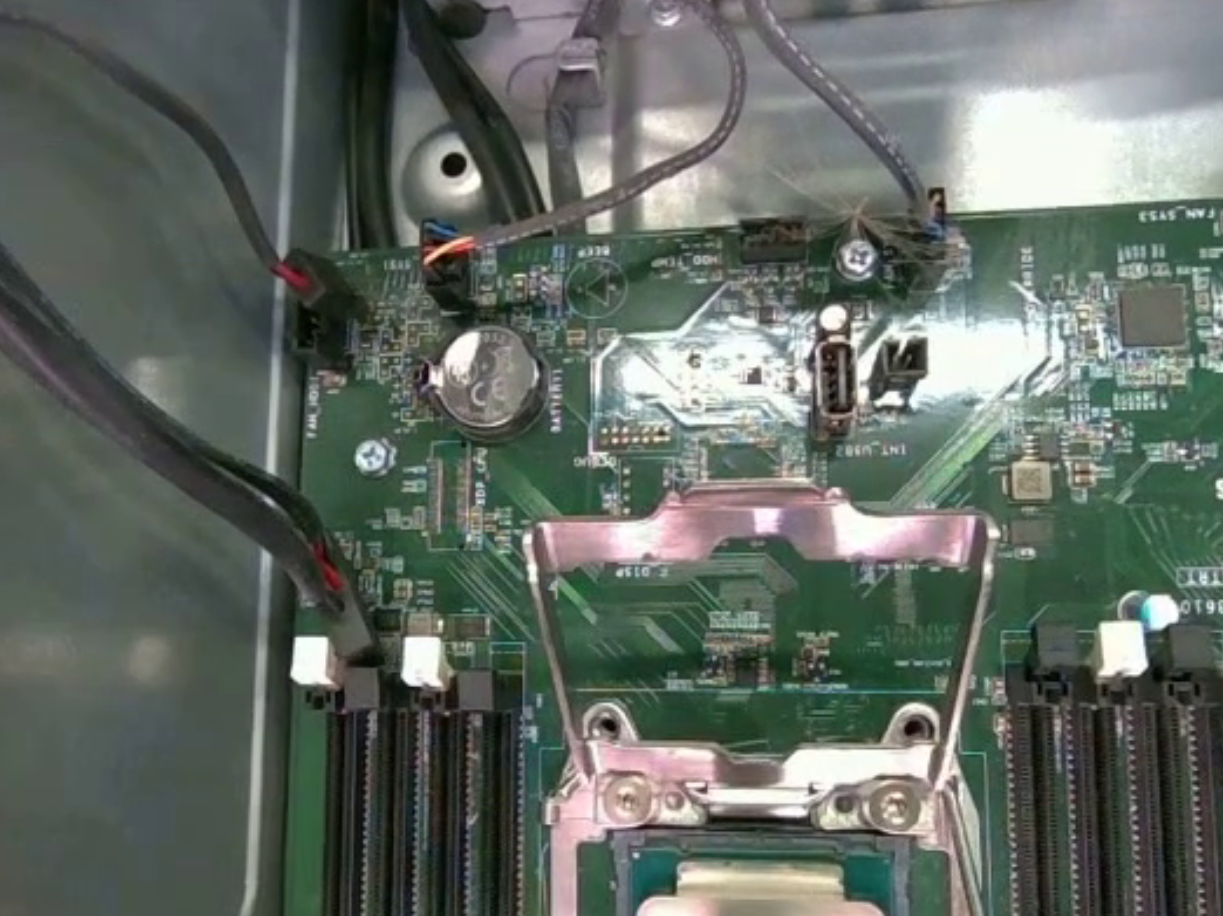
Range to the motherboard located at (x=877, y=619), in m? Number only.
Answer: 0.17
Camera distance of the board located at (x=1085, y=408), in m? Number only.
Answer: 0.17
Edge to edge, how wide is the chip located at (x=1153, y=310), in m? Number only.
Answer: 0.01
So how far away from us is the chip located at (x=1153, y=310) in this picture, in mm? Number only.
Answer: 167
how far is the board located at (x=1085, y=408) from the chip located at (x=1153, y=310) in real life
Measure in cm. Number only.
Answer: 2
